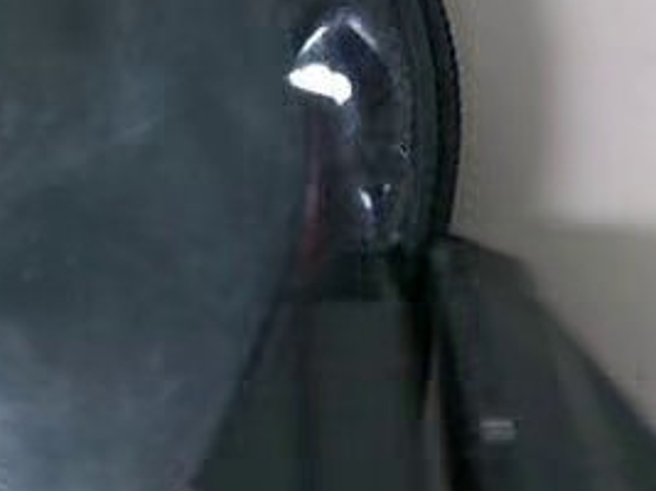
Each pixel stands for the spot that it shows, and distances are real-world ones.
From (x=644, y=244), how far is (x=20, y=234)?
0.245 feet

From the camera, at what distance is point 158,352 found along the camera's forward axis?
0.11 m

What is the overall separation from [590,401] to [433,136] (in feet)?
0.12

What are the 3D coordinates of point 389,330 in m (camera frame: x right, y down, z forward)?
(0.005, 0.007, 0.079)

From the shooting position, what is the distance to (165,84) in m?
0.12

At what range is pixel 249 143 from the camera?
11.0 cm

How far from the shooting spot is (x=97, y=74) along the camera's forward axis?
0.12 metres

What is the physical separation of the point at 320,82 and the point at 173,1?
0.93 inches

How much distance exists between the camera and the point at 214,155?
0.11 metres

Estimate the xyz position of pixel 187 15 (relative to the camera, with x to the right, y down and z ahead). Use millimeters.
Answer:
(-17, -28, 116)

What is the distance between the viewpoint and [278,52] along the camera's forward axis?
0.11m

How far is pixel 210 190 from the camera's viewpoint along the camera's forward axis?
11.2 centimetres

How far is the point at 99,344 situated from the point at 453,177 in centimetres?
4.5

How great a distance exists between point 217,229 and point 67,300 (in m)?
0.02

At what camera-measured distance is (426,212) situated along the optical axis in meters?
0.10

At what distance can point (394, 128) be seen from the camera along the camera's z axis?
0.336 feet

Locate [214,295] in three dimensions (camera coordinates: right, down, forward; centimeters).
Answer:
(-1.3, 0.6, 10.9)
